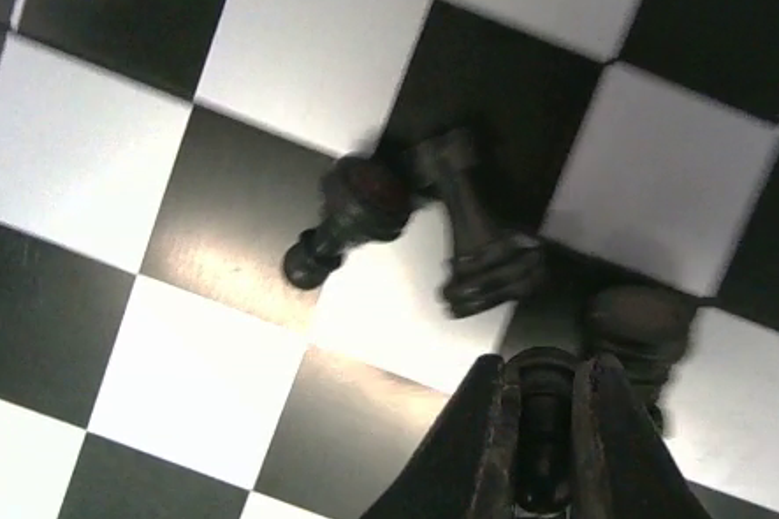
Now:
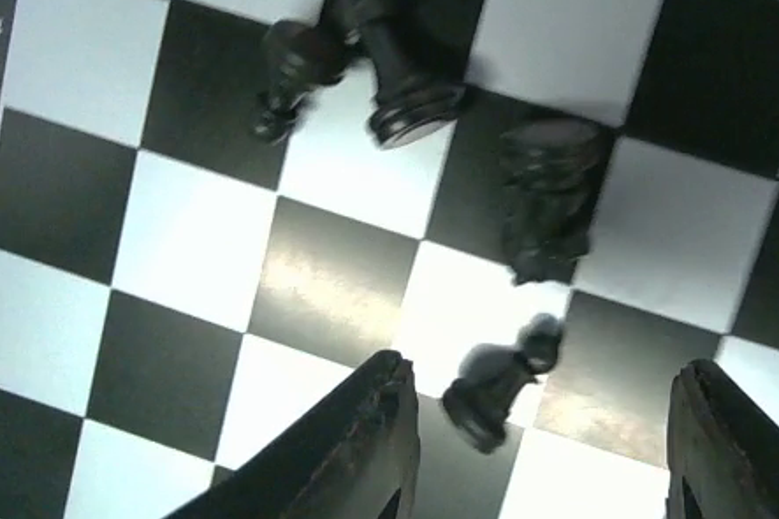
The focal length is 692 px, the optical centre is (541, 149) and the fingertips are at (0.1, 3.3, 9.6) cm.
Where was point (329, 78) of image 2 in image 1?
[390, 233]
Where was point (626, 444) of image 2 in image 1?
out of view
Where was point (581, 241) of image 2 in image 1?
[655, 418]
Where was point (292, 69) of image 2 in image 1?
[349, 218]
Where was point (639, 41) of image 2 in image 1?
[737, 208]
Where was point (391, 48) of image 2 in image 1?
[473, 206]
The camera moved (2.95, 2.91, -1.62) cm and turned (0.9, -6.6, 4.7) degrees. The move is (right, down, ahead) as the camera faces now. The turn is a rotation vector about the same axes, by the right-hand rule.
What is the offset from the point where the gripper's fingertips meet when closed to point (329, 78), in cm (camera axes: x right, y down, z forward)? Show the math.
In image 1: (390, 233)
Lens distortion: small
Corrected for the turn = (390, 233) rotated by (-0.9, 6.6, -4.7) degrees = (479, 251)
Parallax in y = 251 - 78 = 173 px
Pixels from centre = 251 - 149 = 102 px
Depth = (focal length × move down - pixels from centre × move ahead) / parallax = (692 × 2.91 - 102 × (-1.62)) / 173 = (2013.72 - (-165.24)) / 173 = 2178.96 / 173 = 12.6 cm
Right of the camera = (x - centre x) × depth / focal length = (329 - 541) × 12.6 / 692 = -3.9 cm
Down from the camera = (y - centre y) × depth / focal length = (78 - 149) × 12.6 / 692 = -1.3 cm
From the fingertips = (right, down, depth) - fingertips = (-3.9, -1.3, 12.6) - (0.1, 3.3, 9.6) = (-4.0, -4.6, 3.0) cm
Between the fingers? no
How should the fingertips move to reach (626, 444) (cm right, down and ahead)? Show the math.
In image 1: out of view, so can't triangulate
Estimated depth ≈ 14.0 cm
Right of the camera = (x - centre x) × depth / focal length = (626 - 541) × 14.0 / 692 = 1.7 cm
Down from the camera = (y - centre y) × depth / focal length = (444 - 149) × 14.0 / 692 = 6.0 cm
From the fingertips = (right, down, depth) - fingertips = (1.7, 6.0, 14.0) - (0.1, 3.3, 9.6) = (1.6, 2.7, 4.4) cm
Between the fingers? no
